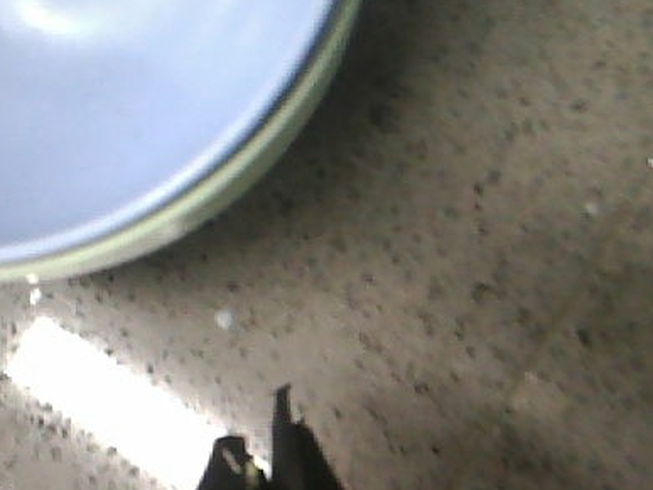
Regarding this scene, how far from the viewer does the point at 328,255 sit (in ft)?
0.58

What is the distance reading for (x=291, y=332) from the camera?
174mm

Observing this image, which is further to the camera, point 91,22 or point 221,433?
point 91,22

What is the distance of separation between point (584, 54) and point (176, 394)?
0.362 feet

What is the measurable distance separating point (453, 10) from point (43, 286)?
10.9 cm

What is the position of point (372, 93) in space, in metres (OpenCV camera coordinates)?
(0.010, -0.033, 0.182)

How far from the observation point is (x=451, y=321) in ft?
0.56

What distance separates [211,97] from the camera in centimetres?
18.1

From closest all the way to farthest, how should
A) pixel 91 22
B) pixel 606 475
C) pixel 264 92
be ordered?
pixel 264 92 → pixel 606 475 → pixel 91 22

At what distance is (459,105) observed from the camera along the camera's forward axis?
0.585 ft

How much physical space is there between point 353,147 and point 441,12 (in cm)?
3.5

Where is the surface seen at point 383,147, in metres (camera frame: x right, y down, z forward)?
(0.012, -0.021, 0.179)

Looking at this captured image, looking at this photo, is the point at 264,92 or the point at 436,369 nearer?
the point at 264,92

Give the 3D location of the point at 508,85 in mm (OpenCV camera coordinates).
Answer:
(38, -33, 178)

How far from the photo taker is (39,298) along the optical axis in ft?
0.60

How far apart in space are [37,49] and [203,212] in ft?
0.28

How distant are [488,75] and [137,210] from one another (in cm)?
9.0

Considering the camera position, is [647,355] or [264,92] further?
[647,355]

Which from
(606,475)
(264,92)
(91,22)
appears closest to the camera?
(264,92)

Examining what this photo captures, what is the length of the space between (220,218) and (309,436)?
79 millimetres

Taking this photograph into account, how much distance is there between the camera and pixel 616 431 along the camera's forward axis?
0.16m

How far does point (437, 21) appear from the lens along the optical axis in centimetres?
18.3

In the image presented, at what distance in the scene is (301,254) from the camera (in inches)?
6.97
